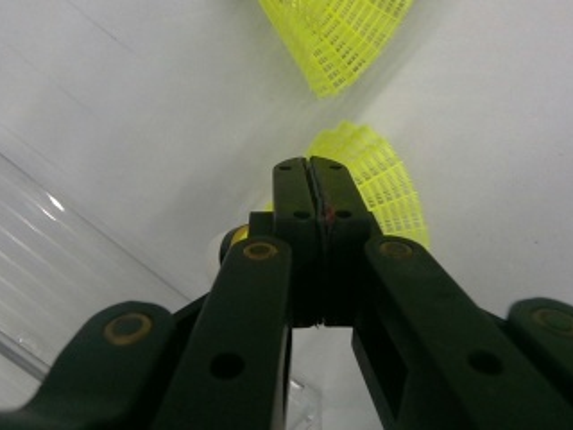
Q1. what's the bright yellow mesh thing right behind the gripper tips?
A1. It's a shuttlecock with a plastic skirt.

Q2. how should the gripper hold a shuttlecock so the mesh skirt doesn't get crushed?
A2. Grip the firm base gently.

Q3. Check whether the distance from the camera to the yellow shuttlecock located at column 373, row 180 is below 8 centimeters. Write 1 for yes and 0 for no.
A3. 0

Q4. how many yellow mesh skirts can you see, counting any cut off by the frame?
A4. There are two, one of them cut off at the top.

